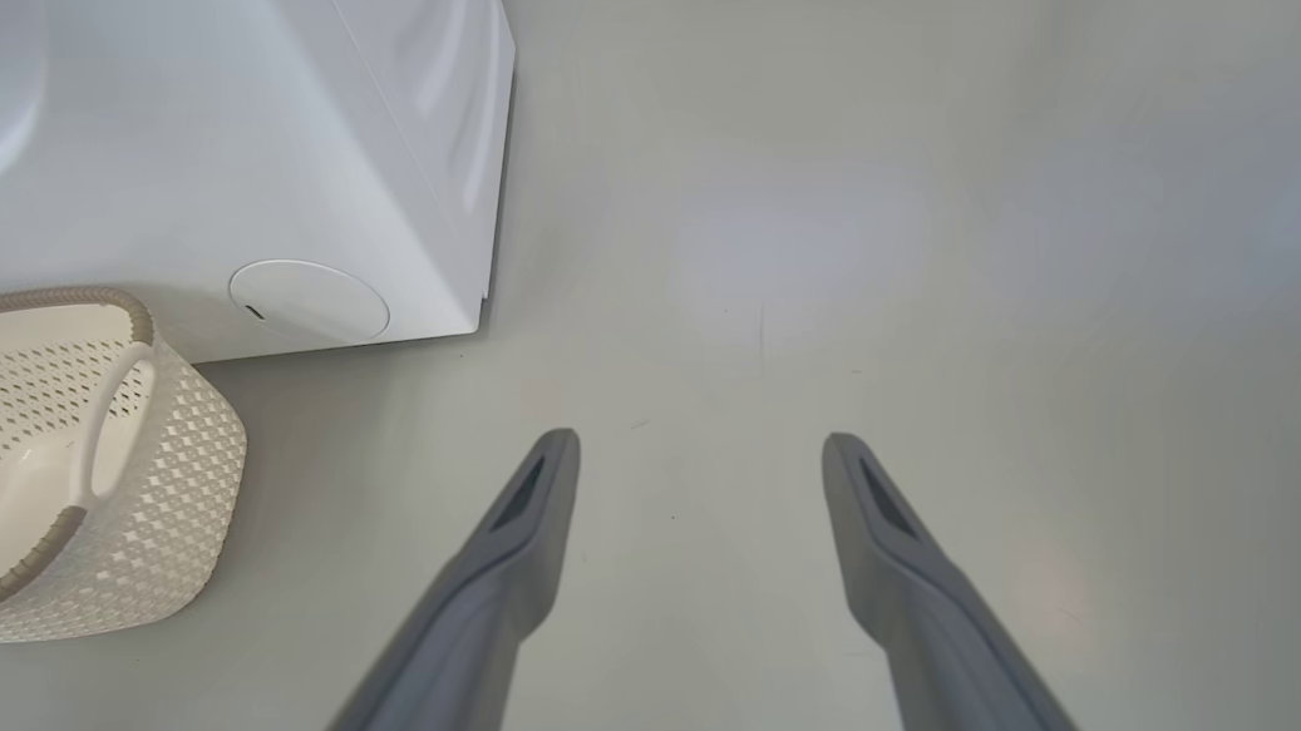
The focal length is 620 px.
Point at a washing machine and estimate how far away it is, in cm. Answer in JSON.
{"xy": [198, 74], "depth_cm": 28.9}
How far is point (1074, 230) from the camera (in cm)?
51.4
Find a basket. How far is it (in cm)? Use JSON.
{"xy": [59, 438], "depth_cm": 49.4}
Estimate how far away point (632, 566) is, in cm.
40.5
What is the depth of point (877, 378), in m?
0.46
